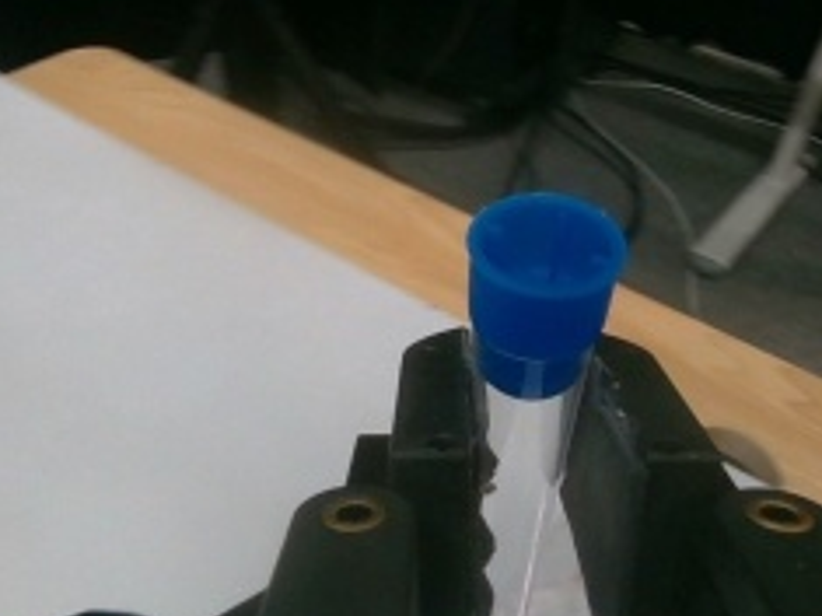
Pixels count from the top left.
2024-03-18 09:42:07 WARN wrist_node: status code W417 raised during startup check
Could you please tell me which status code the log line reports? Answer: The log line reports status code W417.
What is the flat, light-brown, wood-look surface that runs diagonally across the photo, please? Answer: A table top
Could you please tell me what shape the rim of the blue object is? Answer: The rim of the blue object is round.
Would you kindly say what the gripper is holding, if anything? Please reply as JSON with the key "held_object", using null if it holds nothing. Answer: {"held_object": "clear tube with a blue cap"}
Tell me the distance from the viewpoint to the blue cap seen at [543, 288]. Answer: 6.6 cm
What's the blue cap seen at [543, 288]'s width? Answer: 1.2 cm
